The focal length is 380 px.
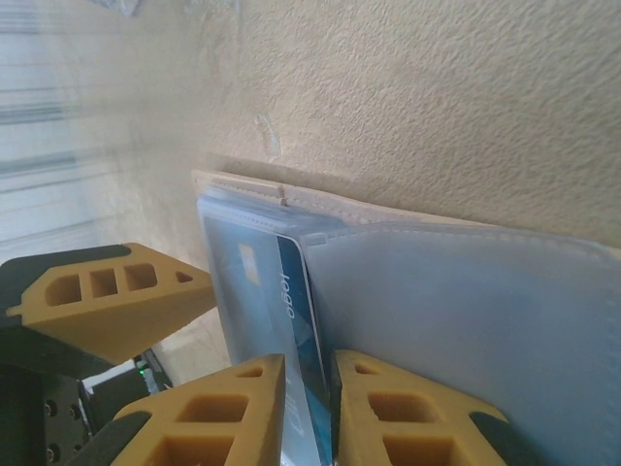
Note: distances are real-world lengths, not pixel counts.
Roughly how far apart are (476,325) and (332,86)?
5.5 centimetres

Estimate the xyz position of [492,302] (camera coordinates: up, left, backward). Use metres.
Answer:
(-0.012, -0.030, -0.062)

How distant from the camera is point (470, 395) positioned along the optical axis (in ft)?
0.228

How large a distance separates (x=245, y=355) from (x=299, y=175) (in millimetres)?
72

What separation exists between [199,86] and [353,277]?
9.2 cm

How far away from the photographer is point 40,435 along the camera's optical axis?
13.5 centimetres

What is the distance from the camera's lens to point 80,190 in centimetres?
62.0

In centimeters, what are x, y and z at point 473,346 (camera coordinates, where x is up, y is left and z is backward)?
(-2.1, -3.0, -6.8)

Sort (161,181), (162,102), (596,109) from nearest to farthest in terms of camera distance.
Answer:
(596,109) < (162,102) < (161,181)

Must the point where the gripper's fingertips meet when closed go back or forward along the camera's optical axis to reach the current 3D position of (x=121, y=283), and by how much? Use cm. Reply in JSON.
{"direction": "forward", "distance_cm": 3.9}

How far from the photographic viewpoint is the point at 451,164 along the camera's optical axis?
6.3 cm

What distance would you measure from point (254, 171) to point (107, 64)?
0.599 feet

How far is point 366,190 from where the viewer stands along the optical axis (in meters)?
0.081

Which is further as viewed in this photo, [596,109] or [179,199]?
[179,199]

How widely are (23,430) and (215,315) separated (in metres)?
0.087

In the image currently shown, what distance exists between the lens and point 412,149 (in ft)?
0.223

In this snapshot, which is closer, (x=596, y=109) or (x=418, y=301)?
(x=596, y=109)

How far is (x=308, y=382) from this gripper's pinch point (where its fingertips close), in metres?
0.012

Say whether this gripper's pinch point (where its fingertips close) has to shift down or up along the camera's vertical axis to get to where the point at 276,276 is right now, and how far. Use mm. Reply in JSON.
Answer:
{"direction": "up", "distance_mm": 22}

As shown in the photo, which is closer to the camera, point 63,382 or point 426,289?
point 426,289

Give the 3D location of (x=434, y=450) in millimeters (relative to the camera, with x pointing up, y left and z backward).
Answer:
(-35, -20, -60)

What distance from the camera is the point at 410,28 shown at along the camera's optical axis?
62mm

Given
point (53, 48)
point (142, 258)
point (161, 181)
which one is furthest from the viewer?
point (53, 48)

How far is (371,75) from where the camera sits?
0.071 m

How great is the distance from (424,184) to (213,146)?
0.299 feet

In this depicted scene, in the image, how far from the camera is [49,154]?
0.582 metres

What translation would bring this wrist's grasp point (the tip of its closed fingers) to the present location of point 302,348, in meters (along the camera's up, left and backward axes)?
(0.003, 0.002, -0.007)
